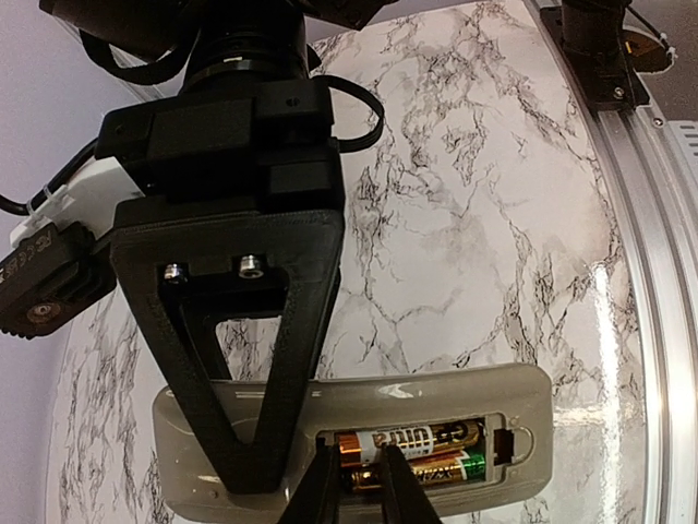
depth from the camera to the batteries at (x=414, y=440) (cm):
9.6
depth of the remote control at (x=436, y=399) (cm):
9.9
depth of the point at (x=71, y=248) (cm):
10.0
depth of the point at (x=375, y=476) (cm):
9.2
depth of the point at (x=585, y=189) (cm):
25.3
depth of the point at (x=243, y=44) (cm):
11.7
